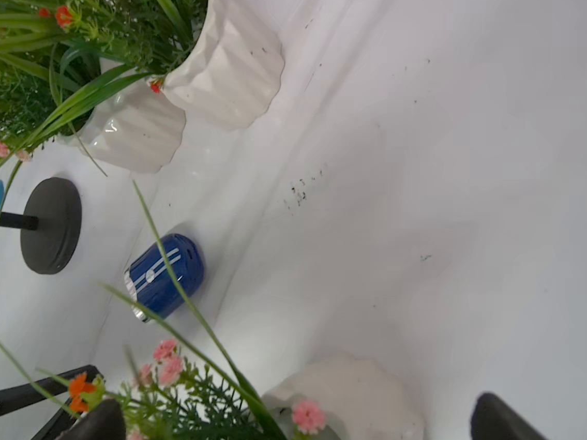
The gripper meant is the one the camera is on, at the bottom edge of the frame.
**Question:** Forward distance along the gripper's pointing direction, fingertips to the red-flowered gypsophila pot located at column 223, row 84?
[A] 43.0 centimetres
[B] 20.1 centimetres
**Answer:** B

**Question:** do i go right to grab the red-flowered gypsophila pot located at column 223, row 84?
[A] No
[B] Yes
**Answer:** A

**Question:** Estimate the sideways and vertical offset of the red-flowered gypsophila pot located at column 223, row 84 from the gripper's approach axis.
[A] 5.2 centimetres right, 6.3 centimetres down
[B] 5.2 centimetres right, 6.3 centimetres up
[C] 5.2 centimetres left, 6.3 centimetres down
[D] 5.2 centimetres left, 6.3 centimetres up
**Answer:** D

